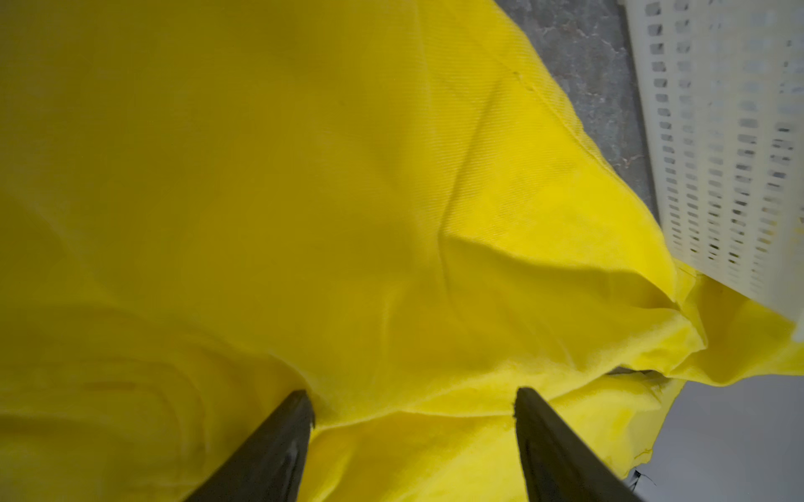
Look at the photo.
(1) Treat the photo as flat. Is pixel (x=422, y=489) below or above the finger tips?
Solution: Below
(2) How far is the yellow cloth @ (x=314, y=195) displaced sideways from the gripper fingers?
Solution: 3.1 centimetres left
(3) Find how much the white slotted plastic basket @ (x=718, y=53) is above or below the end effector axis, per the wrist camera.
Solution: 10.5 centimetres up
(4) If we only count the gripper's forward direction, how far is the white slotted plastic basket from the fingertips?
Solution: 10.0 centimetres
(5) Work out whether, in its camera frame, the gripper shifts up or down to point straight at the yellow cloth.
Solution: Up
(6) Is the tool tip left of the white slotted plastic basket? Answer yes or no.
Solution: Yes
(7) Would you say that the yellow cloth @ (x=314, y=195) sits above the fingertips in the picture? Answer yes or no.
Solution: Yes
